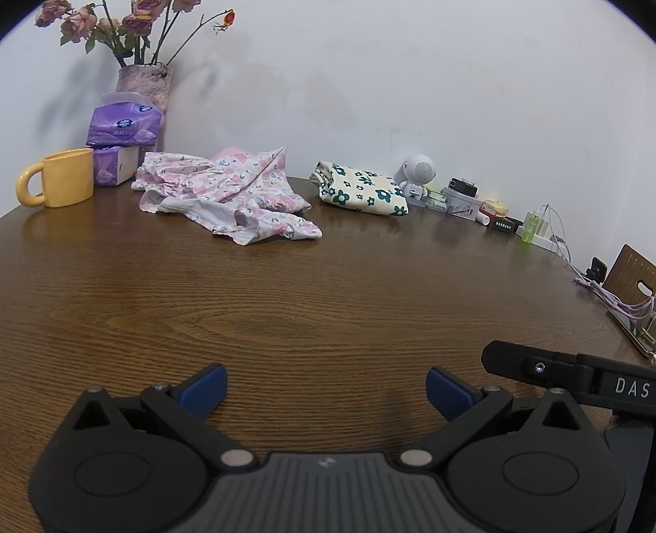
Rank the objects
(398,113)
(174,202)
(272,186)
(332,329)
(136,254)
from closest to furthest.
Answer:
(332,329)
(136,254)
(174,202)
(272,186)
(398,113)

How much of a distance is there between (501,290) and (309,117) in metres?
0.567

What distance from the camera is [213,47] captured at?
0.493 m

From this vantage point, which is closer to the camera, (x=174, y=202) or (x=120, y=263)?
(x=120, y=263)

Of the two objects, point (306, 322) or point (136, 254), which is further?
point (136, 254)

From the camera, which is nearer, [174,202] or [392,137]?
[174,202]

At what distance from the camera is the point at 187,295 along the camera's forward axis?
0.201 metres

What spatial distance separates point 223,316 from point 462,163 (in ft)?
2.678

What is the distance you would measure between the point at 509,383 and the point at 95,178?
636 mm

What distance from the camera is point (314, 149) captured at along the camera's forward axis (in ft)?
2.218

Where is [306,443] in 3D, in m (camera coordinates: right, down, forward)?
(-0.010, 0.068, 0.128)

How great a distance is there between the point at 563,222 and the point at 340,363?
1221mm

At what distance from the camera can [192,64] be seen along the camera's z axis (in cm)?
50.6

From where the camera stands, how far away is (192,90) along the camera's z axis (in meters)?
0.541

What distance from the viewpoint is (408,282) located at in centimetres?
30.5

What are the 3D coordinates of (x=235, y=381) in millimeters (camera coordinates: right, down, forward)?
(-48, 45, 148)

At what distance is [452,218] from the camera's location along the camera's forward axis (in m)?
0.691

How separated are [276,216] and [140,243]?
149 mm

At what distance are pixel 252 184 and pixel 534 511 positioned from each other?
0.494 m

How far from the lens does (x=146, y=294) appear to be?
19.0cm

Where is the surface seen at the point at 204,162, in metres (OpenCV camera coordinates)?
(-0.197, -0.211, 0.427)

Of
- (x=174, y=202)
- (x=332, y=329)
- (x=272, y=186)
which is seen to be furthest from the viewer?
(x=272, y=186)

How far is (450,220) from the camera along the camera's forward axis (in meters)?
0.671
